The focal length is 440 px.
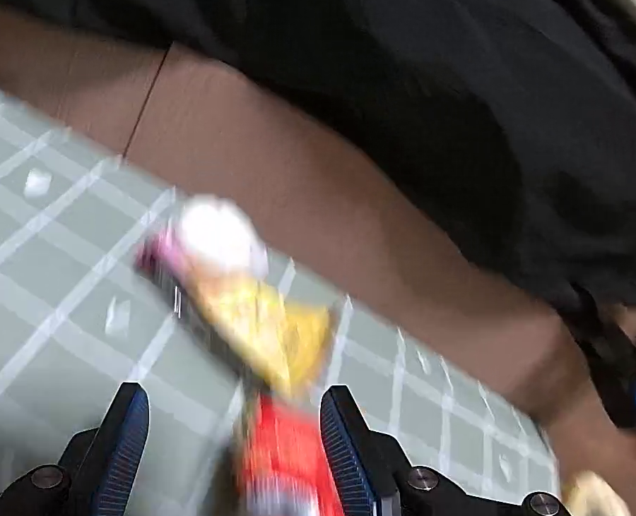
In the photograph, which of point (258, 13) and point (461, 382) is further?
point (461, 382)

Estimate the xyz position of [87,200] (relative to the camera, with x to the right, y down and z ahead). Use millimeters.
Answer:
(-135, -36, 230)

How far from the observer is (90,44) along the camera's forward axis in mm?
238

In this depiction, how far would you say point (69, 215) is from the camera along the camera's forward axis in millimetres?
214

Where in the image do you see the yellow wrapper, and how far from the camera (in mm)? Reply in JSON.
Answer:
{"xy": [266, 326], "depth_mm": 199}

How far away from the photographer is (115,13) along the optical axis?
0.210m

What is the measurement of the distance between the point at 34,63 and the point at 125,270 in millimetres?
186

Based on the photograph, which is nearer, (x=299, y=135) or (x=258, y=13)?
(x=258, y=13)

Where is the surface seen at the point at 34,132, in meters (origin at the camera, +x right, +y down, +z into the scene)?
(-0.188, -0.090, 0.241)

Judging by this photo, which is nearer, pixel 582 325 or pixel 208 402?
pixel 208 402

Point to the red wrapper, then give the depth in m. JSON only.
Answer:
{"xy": [291, 474], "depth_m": 0.180}

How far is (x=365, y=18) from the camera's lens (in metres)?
0.191

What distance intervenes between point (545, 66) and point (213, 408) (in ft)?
0.795

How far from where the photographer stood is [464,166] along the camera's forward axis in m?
0.224

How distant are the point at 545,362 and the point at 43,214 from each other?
1.252 feet

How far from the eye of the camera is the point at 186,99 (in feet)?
0.840

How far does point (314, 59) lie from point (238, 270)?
0.122 meters

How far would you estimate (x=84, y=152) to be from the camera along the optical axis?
25.7cm

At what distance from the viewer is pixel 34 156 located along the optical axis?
0.227 m
